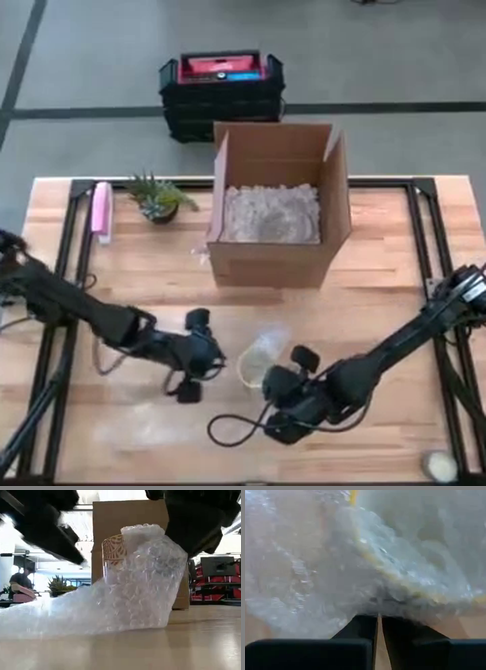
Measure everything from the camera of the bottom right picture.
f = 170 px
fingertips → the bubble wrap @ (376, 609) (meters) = 0.023
